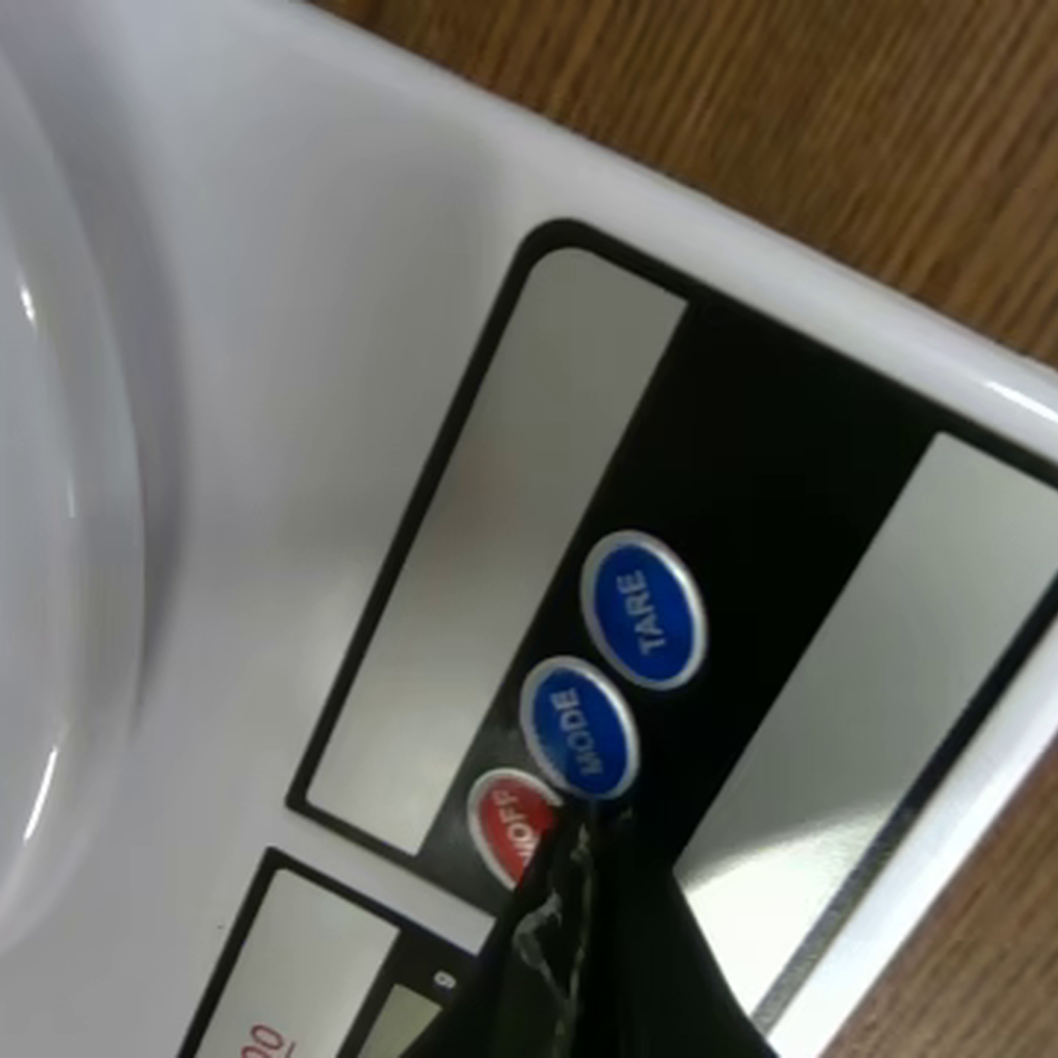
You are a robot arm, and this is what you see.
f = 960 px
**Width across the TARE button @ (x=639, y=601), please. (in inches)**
0.4 in

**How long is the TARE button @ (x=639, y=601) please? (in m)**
0.016 m

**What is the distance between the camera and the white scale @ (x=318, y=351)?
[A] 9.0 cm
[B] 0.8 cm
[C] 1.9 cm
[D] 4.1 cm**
[A]

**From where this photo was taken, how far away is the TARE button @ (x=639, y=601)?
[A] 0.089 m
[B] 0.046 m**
[A]

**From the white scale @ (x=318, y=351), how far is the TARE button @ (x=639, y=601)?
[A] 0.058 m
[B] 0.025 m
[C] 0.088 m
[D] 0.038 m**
[D]

